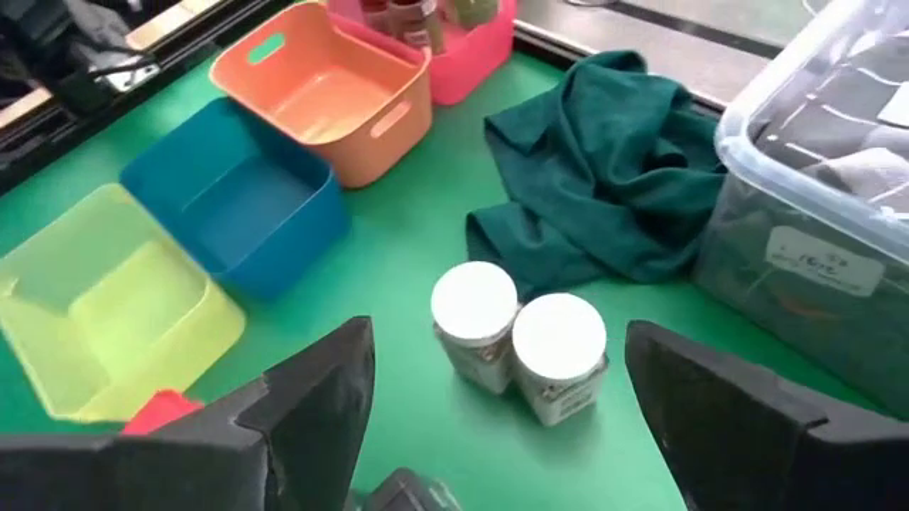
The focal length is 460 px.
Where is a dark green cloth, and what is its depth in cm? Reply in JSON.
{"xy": [607, 161], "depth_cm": 33.9}
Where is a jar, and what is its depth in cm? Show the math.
Position in the image: (560, 328)
Edges: (516, 361), (606, 357)
Size in the image = √((606 − 516)² + (361 − 357)²) = 90 px
True size ≈ 4.3 cm
Distance = focal length × true size / size in the image = 460 × 4.3 / 90 = 22.0 cm
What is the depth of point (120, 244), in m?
0.434
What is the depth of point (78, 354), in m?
0.380
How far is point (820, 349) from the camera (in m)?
0.290
